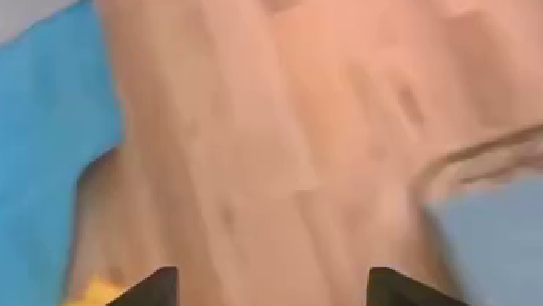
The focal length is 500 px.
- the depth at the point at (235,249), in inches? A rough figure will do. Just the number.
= 14
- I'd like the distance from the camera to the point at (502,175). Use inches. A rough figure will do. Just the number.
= 14
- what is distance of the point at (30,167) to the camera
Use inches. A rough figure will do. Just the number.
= 16
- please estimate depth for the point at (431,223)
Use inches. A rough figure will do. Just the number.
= 14
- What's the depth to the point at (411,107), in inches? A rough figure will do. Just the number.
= 15
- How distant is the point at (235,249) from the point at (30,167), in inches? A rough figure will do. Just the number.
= 7
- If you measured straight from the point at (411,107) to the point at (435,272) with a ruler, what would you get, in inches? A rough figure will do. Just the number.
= 5
